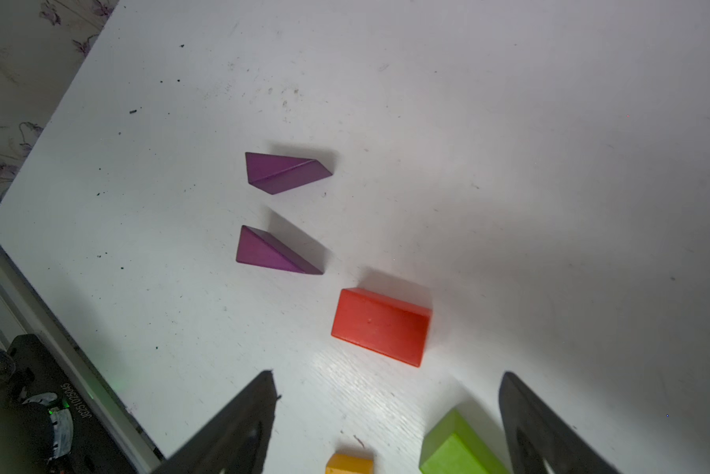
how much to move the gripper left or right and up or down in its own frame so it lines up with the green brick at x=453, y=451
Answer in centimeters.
Right by 3.9 centimeters; down by 7.5 centimeters.
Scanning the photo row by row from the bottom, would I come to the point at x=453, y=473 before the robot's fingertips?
Yes.
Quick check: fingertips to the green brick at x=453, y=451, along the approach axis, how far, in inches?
0.7 inches.
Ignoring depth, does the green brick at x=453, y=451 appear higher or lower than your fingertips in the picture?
Lower.
